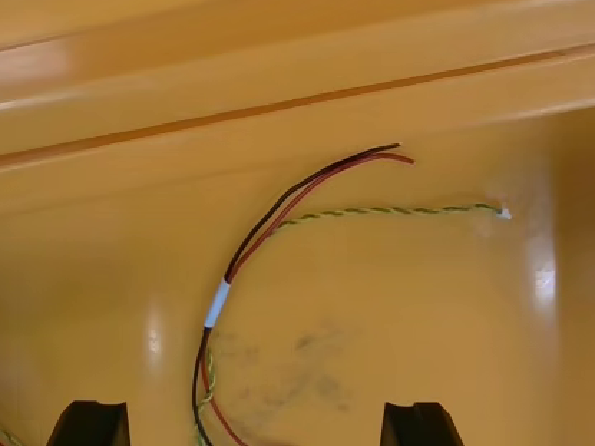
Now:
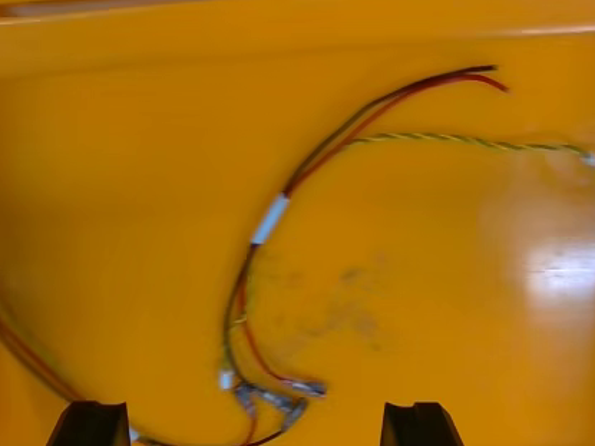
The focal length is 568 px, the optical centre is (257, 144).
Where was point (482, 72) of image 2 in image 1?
[388, 150]
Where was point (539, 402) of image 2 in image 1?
[506, 441]
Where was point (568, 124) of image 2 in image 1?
[476, 184]
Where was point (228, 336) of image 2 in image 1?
[198, 415]
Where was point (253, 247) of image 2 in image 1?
[206, 330]
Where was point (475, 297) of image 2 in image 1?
[423, 351]
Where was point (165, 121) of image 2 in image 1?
[108, 225]
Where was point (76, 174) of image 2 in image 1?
[33, 282]
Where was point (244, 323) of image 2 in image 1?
[211, 401]
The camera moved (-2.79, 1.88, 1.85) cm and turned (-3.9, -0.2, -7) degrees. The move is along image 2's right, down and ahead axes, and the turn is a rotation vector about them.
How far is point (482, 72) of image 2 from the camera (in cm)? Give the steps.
In image 1: (388, 150)
Lens distortion: small
Corrected for the turn = (388, 150) rotated by (3.9, 0.2, 7) degrees = (391, 127)
Shift in x = 391 − 482 = -91 px
Pixels from centre = 391 − 257 = 134 px
Depth = (focal length × move right − pixels from centre × move ahead) / shift = (568 × (-2.79) − 134 × 1.85) / (-91) = (-1584.72 − 247.9) / (-91) = -1832.62 / (-91) = 20.1 cm
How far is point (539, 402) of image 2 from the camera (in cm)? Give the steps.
In image 1: (506, 441)
Lens distortion: small
Corrected for the turn = (506, 441) rotated by (3.9, 0.2, 7) degrees = (465, 421)
Shift in x = 465 − 539 = -74 px
Pixels from centre = 465 − 257 = 208 px
Depth = (focal length × move right − pixels from centre × move ahead) / shift = (568 × (-2.79) − 208 × 1.85) / (-74) = (-1584.72 − 384.8) / (-74) = -1969.52 / (-74) = 26.6 cm
